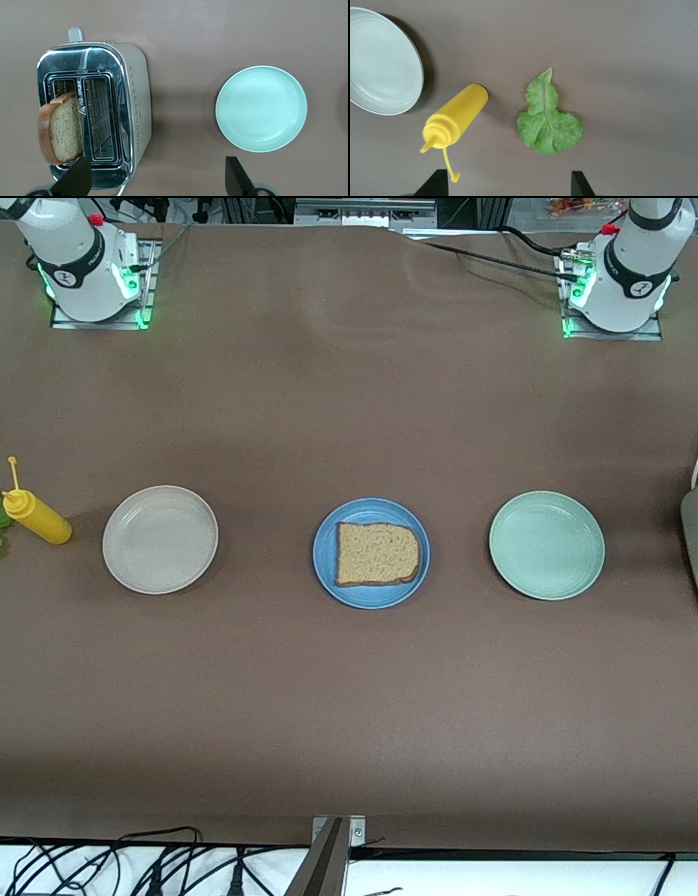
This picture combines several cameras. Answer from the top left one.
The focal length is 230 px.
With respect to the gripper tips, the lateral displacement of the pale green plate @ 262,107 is 210 mm right.
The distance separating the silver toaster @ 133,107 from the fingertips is 222 mm.
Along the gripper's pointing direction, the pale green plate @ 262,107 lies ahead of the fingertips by 349 mm.
